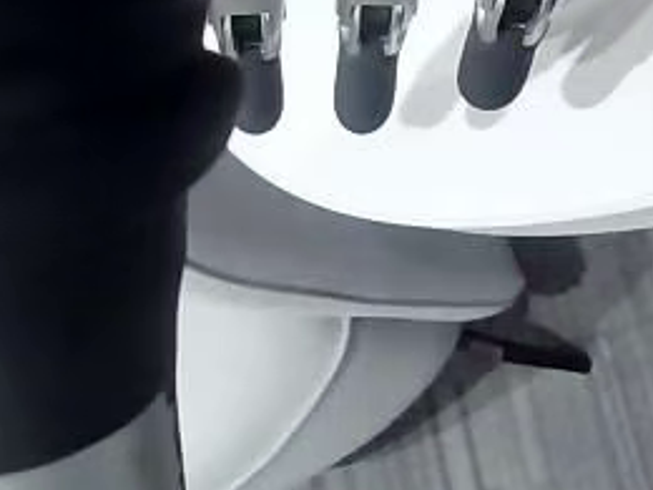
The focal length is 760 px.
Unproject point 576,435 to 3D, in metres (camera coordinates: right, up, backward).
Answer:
(0.260, -0.200, -0.818)

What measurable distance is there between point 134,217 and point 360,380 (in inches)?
22.08

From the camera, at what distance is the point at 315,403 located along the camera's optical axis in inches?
23.80

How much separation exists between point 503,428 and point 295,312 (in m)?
0.429

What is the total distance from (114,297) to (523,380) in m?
0.859

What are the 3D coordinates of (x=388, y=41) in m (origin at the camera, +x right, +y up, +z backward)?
(0.011, 0.038, -0.142)

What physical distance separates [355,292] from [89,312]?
53.8 cm

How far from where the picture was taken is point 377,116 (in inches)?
6.63

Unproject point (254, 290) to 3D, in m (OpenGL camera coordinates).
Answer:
(-0.052, -0.032, -0.540)

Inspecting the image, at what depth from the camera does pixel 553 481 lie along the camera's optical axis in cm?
83.1

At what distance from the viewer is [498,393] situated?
896mm

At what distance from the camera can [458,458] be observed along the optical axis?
36.52 inches

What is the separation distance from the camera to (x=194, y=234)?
533 millimetres

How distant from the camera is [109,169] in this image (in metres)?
0.053

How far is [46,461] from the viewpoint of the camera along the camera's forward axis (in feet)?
0.192

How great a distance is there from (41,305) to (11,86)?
16mm

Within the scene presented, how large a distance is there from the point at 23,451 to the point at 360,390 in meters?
0.566

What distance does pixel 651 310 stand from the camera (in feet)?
2.531
